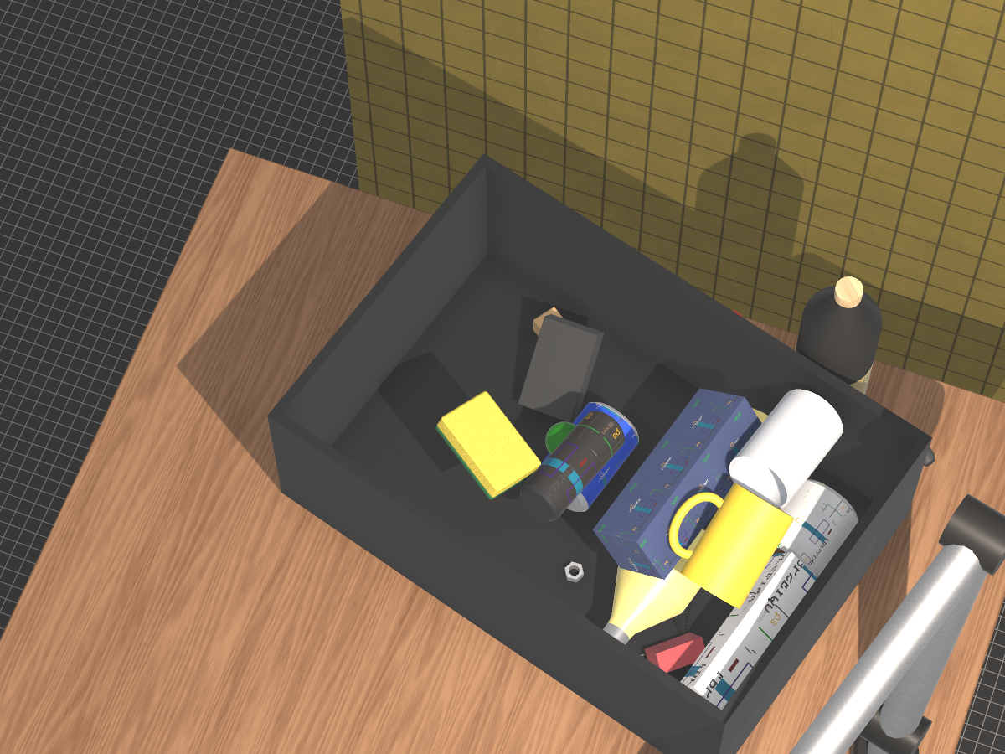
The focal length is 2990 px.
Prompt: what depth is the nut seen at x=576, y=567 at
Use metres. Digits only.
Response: 3.40

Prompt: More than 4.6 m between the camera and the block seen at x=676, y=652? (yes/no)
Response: no

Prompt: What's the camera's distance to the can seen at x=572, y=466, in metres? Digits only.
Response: 3.28

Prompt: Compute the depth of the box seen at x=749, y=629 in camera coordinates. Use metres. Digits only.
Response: 3.24

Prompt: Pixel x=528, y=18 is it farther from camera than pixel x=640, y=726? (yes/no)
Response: yes

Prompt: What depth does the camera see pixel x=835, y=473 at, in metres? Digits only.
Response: 3.44

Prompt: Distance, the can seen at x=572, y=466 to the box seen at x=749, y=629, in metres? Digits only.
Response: 0.26

